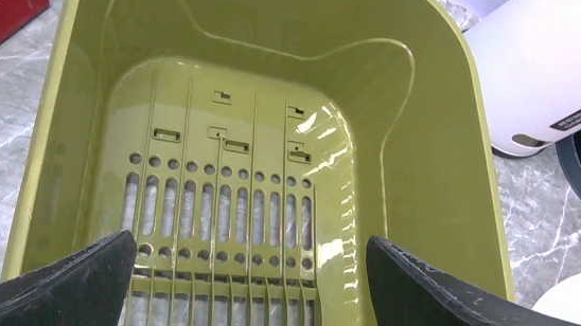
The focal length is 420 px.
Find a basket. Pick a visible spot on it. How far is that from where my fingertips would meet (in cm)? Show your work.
Where the fingertips would meet: at (248, 243), depth ≈ 14.9 cm
Basket: at (260, 106), depth ≈ 40.3 cm
Ahead = object depth - fingertip depth = 40.3 - 14.9 = 25.4 cm
Right of the fingertips ≈ 0.2 cm
Down from the fingertips ≈ -10.3 cm
Straight-line distance = √(ahead² + right² + down²) = √(25.4² + 0.2² + (-10.3)²) = 27.4 cm
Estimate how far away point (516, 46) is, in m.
0.449
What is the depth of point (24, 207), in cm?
18.6
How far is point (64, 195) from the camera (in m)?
0.253
